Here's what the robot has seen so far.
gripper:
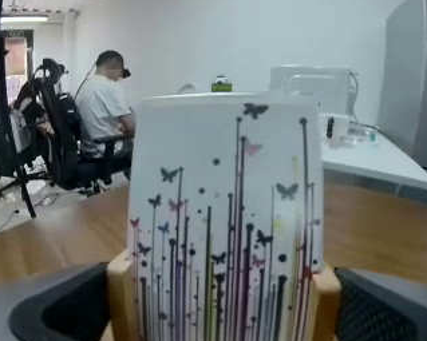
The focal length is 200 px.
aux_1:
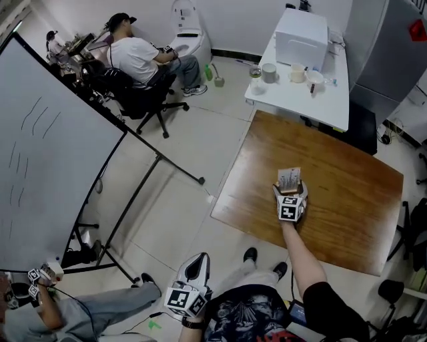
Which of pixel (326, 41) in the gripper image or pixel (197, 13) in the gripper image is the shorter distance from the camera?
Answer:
pixel (326, 41) in the gripper image
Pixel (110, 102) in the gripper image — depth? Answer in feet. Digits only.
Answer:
4.1
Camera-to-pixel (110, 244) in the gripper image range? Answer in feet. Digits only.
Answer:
0.7
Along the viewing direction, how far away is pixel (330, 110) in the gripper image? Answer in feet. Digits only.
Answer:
2.2
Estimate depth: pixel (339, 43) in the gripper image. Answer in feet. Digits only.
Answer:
3.8
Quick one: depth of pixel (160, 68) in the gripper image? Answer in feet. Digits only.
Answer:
7.2
